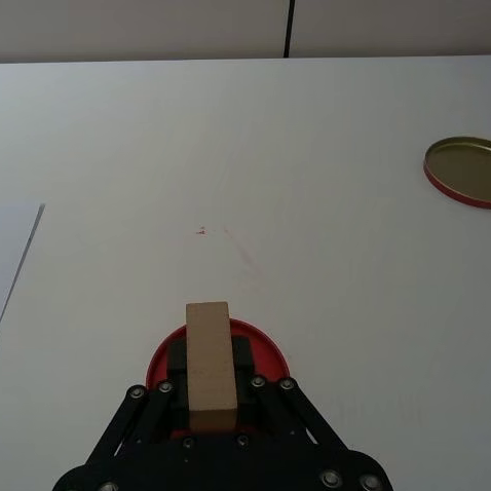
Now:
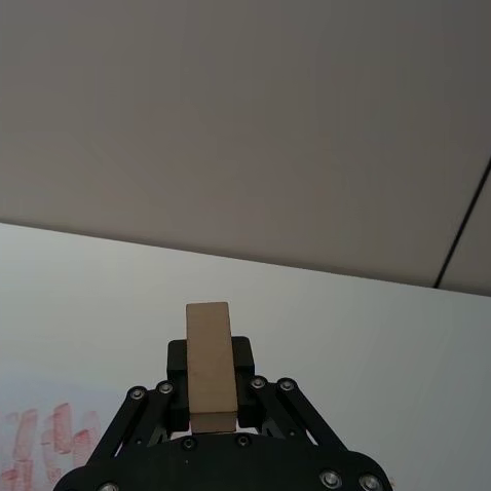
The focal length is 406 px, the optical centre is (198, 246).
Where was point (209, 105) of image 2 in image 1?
out of view
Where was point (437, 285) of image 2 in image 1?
[287, 52]
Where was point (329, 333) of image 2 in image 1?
[160, 111]
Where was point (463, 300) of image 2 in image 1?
[313, 61]
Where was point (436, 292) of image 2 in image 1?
[284, 58]
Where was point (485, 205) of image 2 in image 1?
out of view
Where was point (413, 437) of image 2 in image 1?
[239, 187]
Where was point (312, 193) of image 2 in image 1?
out of view
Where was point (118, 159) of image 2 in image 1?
out of view
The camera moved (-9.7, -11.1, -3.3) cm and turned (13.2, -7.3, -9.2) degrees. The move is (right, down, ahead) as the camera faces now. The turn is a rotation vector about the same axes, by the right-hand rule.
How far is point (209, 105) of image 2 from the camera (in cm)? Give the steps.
In image 1: out of view, so can't triangulate
Depth by eye ≈ 36.8 cm
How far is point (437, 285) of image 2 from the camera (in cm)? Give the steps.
In image 1: (287, 52)
Lens distortion: small
Without the rotation = (287, 52) rotated by (-13.2, 7.3, 9.2) degrees = (356, 171)
Parallax in y = 171 − 285 = -114 px
Pixels from centre = 171 − 246 = -75 px
Depth = (focal length × move down − pixels from centre × move ahead) / parallax = (406 × (-11.1) − (-75) × (-3.3)) / (-114) = (-4506.6 − 247.5) / (-114) = -4754.1 / (-114) = 41.7 cm
